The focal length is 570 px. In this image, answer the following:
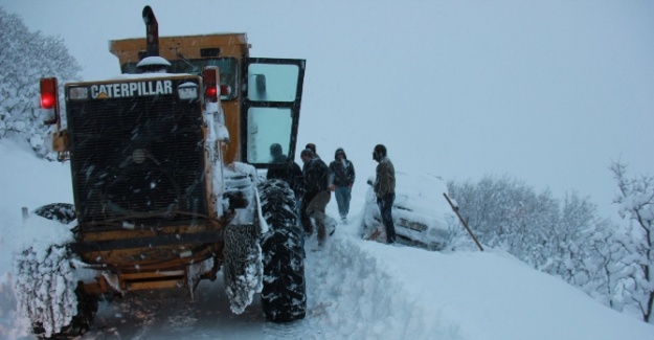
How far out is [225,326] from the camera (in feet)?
17.1

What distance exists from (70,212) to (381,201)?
5428mm

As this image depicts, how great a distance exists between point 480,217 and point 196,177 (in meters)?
22.7

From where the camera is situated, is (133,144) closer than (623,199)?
Yes

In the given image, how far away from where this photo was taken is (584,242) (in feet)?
62.5

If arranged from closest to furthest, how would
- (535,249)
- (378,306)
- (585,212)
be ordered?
(378,306)
(535,249)
(585,212)

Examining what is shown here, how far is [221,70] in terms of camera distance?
6566mm

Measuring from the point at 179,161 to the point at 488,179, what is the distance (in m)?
26.1

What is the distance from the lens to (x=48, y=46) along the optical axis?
76.3ft

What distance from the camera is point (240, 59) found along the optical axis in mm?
6566

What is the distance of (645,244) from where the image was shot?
9664mm

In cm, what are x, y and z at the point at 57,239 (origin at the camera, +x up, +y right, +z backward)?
(-53, -209, -438)

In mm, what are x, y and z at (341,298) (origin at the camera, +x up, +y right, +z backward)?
(-1322, 150, -5816)

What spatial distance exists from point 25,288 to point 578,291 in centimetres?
592

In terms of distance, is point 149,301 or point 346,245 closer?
point 149,301

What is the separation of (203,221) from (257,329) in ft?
3.95

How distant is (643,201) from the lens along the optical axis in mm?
9719

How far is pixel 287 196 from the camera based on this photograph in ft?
17.8

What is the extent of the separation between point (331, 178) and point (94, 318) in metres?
4.69

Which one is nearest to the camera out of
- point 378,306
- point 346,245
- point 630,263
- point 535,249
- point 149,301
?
point 378,306

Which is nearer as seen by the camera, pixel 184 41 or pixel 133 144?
pixel 133 144

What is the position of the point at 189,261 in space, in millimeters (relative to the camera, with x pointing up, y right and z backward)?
(-741, -1116, -4613)

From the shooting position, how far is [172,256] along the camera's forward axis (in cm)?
454
